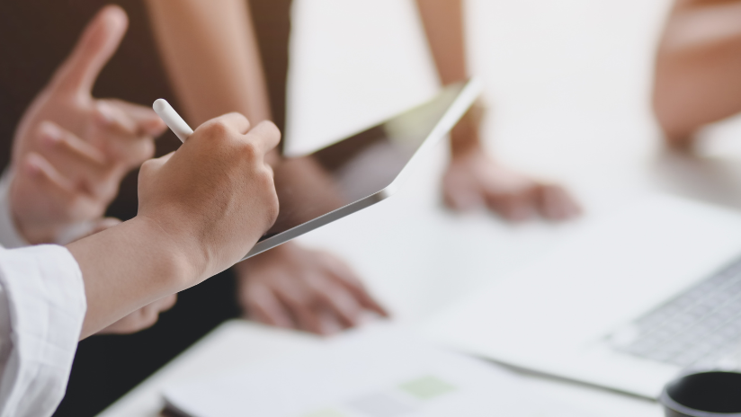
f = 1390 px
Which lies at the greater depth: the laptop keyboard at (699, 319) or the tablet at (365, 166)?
the laptop keyboard
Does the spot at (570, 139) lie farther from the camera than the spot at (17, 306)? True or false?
true
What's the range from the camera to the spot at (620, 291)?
approximately 47.6 inches
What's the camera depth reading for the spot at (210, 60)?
approximately 45.9 inches
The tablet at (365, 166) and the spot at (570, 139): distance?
approximately 29.0 inches
